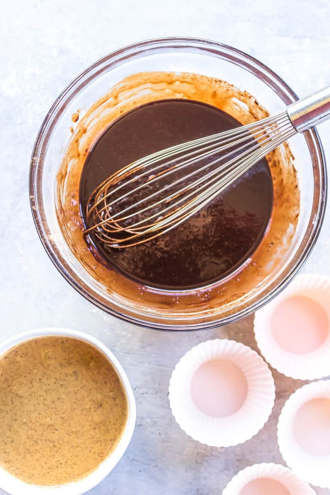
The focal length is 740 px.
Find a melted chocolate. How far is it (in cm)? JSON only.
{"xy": [201, 232], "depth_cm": 46.8}
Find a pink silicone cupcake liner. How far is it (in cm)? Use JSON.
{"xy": [228, 421], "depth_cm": 50.2}
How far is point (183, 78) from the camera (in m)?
0.479
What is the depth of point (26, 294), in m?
0.511
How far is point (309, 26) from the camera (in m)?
0.509
